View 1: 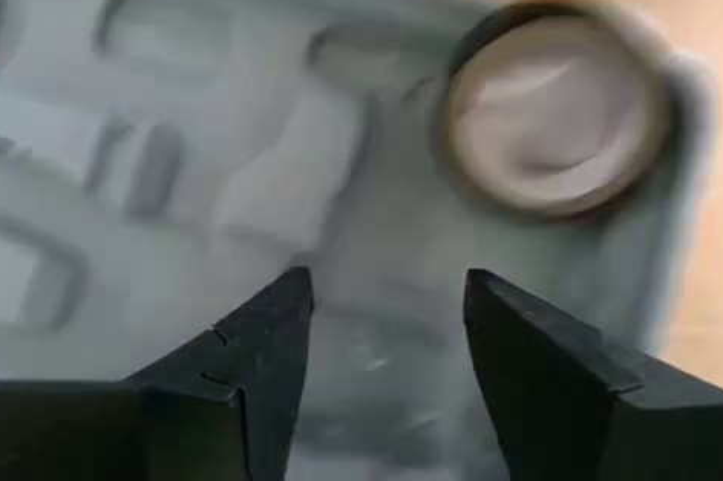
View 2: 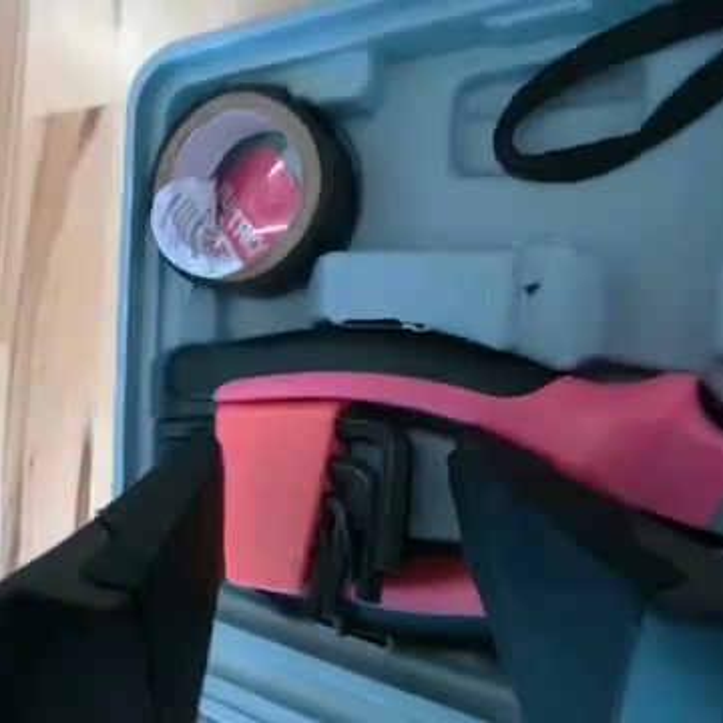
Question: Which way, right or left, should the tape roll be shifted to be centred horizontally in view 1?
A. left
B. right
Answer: A

